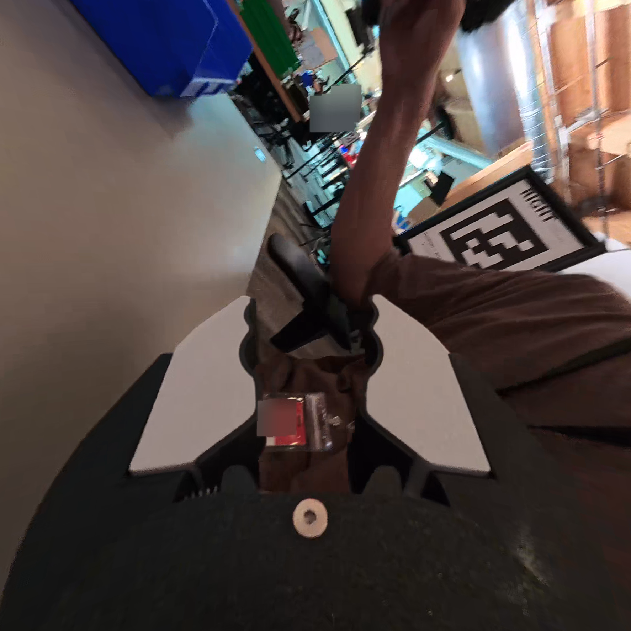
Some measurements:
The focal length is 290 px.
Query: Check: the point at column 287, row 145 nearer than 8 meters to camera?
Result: Yes
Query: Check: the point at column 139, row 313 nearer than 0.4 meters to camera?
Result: Yes
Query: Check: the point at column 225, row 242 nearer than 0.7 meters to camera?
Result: Yes
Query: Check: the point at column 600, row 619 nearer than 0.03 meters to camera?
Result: No
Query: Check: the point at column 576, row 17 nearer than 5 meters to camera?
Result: Yes
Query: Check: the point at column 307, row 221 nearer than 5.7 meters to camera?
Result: Yes
